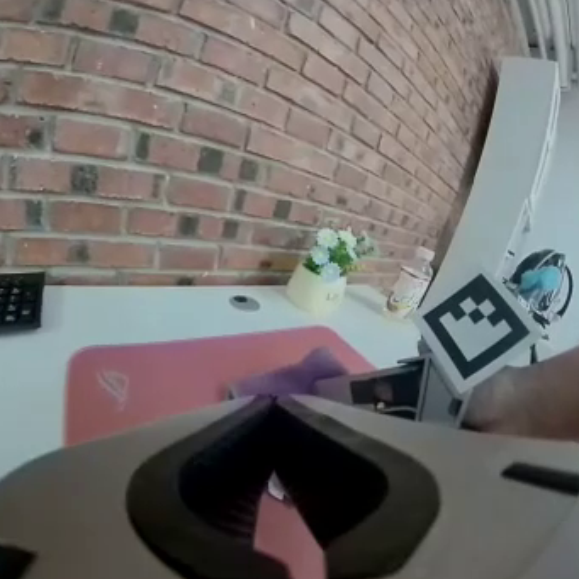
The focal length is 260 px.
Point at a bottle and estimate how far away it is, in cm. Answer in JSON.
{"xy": [416, 274], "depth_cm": 53.1}
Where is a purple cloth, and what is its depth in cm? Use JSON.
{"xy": [292, 379], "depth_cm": 25.3}
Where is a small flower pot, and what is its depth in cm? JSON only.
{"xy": [314, 294], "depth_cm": 49.6}
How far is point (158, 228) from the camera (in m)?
0.409
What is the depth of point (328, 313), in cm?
51.8
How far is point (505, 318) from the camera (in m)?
0.125
